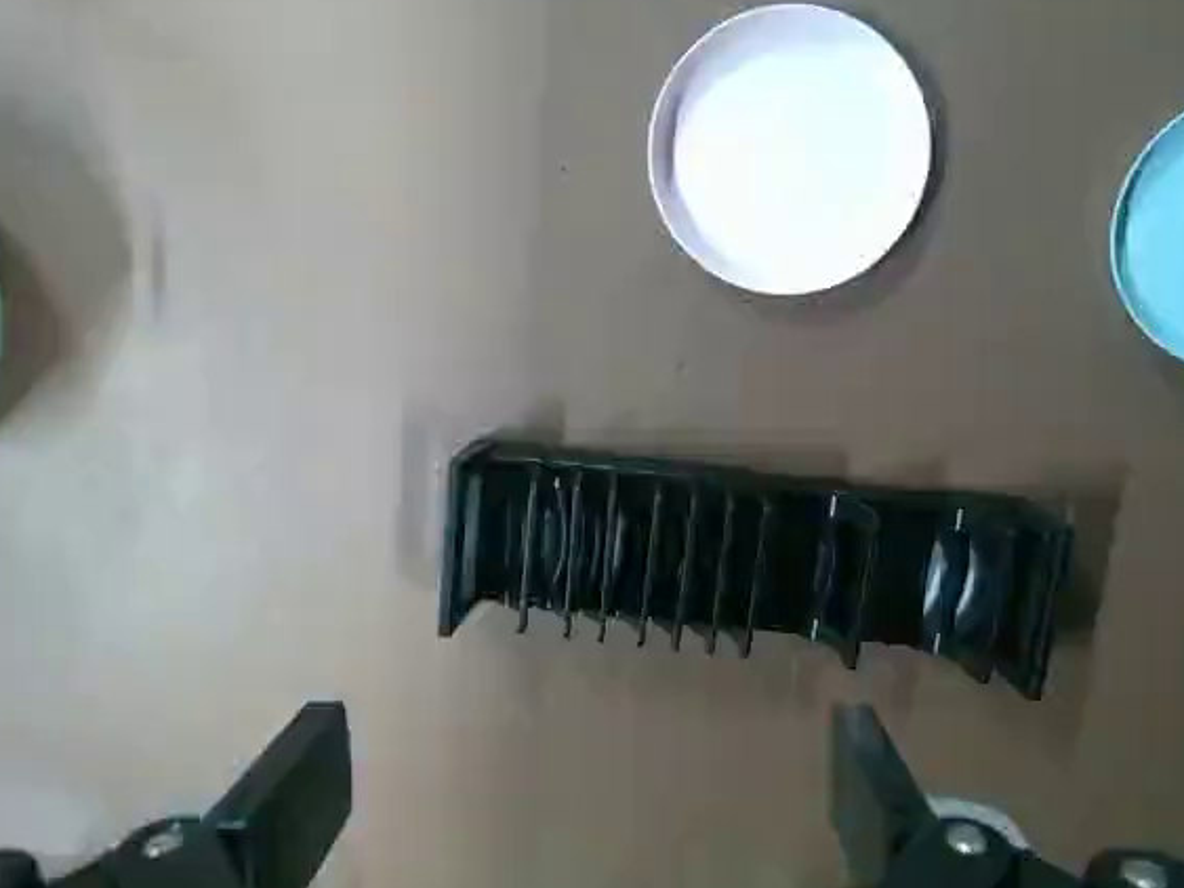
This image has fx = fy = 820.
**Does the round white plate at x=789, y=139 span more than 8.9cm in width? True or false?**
True.

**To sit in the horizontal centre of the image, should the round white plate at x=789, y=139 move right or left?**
Left.

